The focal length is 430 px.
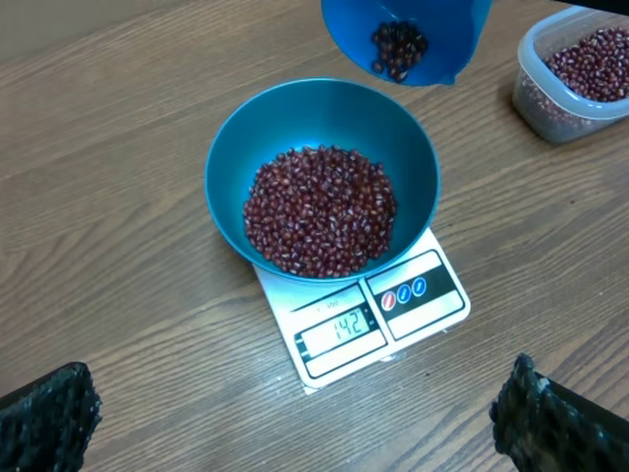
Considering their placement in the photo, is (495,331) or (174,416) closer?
(174,416)

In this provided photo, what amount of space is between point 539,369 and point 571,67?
0.304 metres

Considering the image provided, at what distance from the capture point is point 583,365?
13.80 inches

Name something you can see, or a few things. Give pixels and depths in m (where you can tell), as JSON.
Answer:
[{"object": "clear tub", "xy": [539, 117]}, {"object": "display", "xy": [340, 327], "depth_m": 0.343}, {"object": "round buttons", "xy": [404, 294], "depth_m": 0.353}]

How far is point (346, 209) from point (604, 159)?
0.935 feet

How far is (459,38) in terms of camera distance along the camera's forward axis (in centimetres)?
22.0

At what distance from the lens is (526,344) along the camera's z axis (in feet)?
1.170

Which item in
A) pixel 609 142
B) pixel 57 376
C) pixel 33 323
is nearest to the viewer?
pixel 57 376

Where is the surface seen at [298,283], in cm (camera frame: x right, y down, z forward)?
(-1.4, 4.0, 35.3)

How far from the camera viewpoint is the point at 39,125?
0.445m

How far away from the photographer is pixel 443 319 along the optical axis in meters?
0.349

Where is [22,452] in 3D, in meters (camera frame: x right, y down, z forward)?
(-0.050, 0.037, 0.071)

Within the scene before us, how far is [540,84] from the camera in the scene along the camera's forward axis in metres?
0.384

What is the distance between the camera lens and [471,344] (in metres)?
0.356

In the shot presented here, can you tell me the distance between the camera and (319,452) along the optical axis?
12.67 inches

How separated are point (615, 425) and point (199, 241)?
35.9cm

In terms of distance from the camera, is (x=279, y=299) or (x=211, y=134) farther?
(x=211, y=134)

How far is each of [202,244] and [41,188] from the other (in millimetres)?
179
